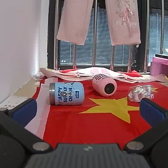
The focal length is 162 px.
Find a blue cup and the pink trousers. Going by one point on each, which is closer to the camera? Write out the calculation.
Blue cup: at (66, 94), depth ≈ 49.8 cm
Pink trousers: at (111, 1), depth ≈ 97.7 cm
Depths: 49.8 < 97.7
Answer: blue cup
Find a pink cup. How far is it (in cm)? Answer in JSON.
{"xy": [104, 87], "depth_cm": 60.7}
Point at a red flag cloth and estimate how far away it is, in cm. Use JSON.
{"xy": [100, 123], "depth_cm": 40.9}
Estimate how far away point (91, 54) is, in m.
1.105
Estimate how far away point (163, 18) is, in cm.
107.3
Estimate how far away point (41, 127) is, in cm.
37.0
